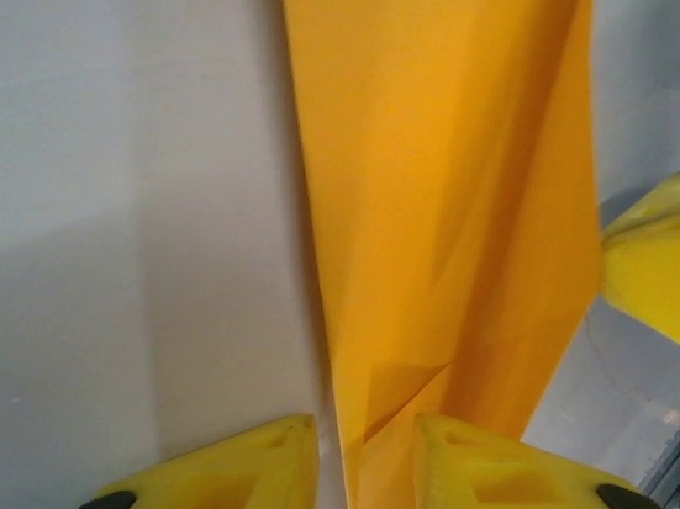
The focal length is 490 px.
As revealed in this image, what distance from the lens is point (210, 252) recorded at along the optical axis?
0.075 meters

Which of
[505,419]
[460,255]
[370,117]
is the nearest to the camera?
[370,117]

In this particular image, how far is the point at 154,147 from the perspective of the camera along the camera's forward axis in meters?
0.067

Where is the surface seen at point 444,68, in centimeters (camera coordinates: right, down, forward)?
(2.0, -3.6, 9.3)

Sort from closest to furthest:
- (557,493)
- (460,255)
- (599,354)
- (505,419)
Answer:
(557,493), (460,255), (505,419), (599,354)

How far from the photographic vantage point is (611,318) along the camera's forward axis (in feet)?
0.529

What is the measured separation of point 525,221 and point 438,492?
7.5cm

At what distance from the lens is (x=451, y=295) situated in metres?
0.110

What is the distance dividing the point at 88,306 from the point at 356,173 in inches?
1.86

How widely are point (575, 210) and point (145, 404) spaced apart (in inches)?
4.23

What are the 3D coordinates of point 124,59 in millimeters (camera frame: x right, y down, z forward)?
(-27, -25, 62)

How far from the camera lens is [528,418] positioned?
135 millimetres

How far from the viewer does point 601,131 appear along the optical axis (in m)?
0.131

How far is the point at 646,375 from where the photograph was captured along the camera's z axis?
0.634 feet

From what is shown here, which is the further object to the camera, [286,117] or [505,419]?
[505,419]

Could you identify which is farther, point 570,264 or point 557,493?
point 570,264

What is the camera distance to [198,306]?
7.6cm

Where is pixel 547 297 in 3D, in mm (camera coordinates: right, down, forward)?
(53, 11, 122)

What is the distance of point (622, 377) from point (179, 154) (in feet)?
0.594

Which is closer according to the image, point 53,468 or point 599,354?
point 53,468

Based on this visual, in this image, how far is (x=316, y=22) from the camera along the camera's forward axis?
0.246 ft

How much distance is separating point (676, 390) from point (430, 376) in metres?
0.179

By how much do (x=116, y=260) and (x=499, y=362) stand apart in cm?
9.5
